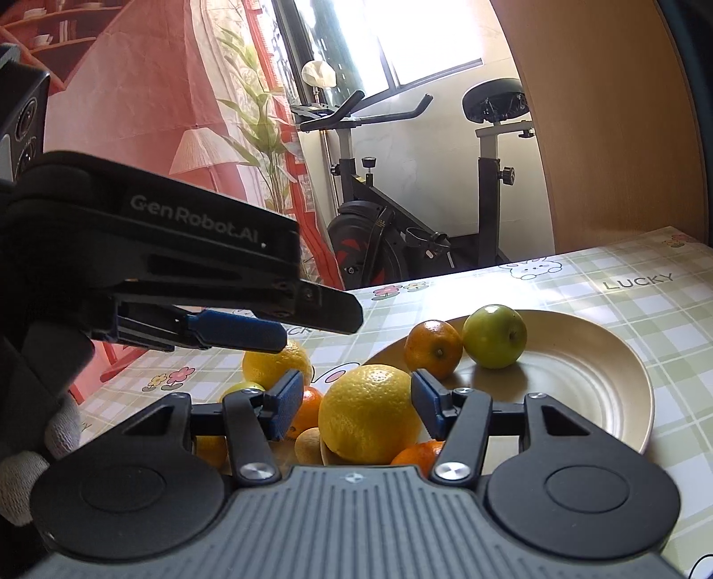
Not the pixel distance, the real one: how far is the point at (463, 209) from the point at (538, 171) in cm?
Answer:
about 34.6 cm
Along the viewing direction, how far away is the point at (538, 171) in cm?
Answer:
about 100.2 cm
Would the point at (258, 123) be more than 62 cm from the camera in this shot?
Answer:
yes
